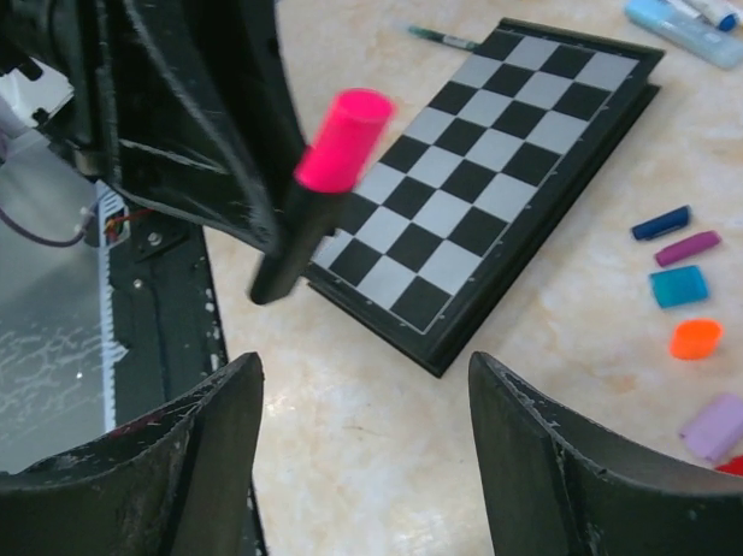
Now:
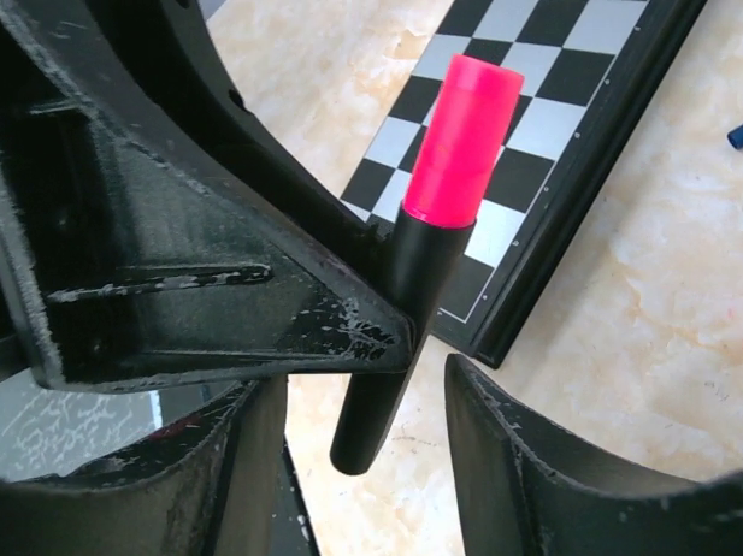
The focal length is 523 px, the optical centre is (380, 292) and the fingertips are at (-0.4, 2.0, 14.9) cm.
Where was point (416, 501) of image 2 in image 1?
[357, 480]
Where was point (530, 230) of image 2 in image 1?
[484, 271]
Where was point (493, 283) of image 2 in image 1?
[450, 307]
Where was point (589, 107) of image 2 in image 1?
[539, 188]
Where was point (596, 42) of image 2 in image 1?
[549, 143]
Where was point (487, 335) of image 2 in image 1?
[439, 347]
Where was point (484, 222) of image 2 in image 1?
[449, 259]
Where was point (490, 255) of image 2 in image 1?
[450, 286]
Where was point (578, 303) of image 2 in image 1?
[510, 335]
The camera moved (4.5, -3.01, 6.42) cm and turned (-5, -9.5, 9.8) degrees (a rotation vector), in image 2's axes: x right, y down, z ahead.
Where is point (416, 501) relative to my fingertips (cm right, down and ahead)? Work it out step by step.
Same point in image 1: (357, 480)
Lens distortion: small
Without the rotation = (357, 480) rotated by (5, 9.5, -9.8) degrees = (471, 426)
Disparity in y = 426 - 501 = -75 px
Pixels from centre = 426 - 292 = 134 px
Depth = (focal length * move down - pixels from centre * move ahead) / disparity = (523 * (-3.01) - 134 * 6.42) / (-75) = (-1574.23 - 860.28) / (-75) = -2434.51 / (-75) = 32.5 cm
Right of the camera = (x - centre x) * depth / focal length = (416 - 380) * 32.5 / 523 = 2.2 cm
Down from the camera = (y - centre y) * depth / focal length = (501 - 292) * 32.5 / 523 = 13.0 cm
From the fingertips = (right, down, depth) - fingertips = (2.2, 13.0, 32.5) - (-0.4, 2.0, 14.9) = (2.6, 11.0, 17.6) cm
Would the fingertips close on that exact spot? no
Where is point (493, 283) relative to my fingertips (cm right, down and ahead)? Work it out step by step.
Same point in image 1: (450, 307)
Lens distortion: small
Without the rotation = (450, 307) rotated by (5, 9.5, -9.8) degrees = (539, 241)
Disparity in x = 539 - 493 = 46 px
Pixels from centre = 539 - 380 = 159 px
Depth = (focal length * move right - pixels from centre * move ahead) / disparity = (523 * 4.5 - 159 * 6.42) / 46 = (2353.5 - 1020.78) / 46 = 1332.72 / 46 = 29.0 cm
Right of the camera = (x - centre x) * depth / focal length = (493 - 380) * 29.0 / 523 = 6.3 cm
Down from the camera = (y - centre y) * depth / focal length = (283 - 292) * 29.0 / 523 = -0.5 cm
From the fingertips = (right, down, depth) - fingertips = (6.3, -0.5, 29.0) - (-0.4, 2.0, 14.9) = (6.7, -2.5, 14.1) cm
Would the fingertips close on that exact spot? no
